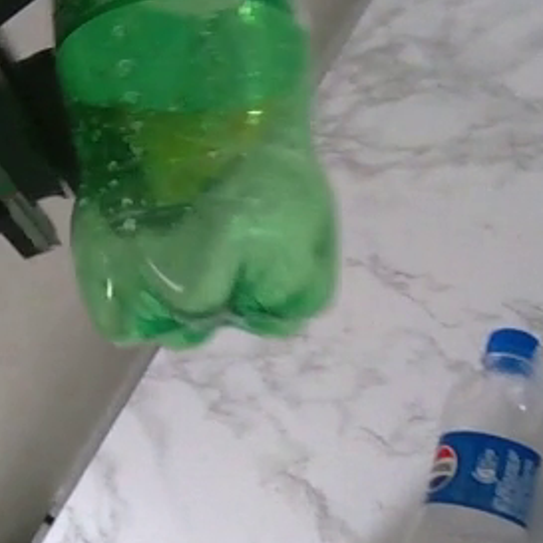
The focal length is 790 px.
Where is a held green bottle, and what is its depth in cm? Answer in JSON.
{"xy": [189, 116], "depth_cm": 16.4}
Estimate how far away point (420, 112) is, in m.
0.630
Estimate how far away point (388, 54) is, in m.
0.685
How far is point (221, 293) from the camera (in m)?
0.170
